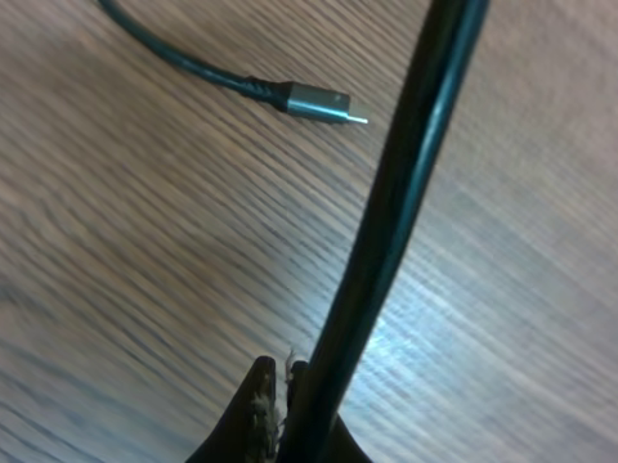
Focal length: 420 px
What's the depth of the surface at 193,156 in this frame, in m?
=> 0.143
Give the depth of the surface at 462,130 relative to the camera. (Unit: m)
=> 0.160
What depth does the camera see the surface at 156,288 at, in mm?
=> 140
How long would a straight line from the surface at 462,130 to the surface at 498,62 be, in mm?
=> 31
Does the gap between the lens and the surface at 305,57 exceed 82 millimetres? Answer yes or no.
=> Yes.
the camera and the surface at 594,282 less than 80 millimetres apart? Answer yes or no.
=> No.
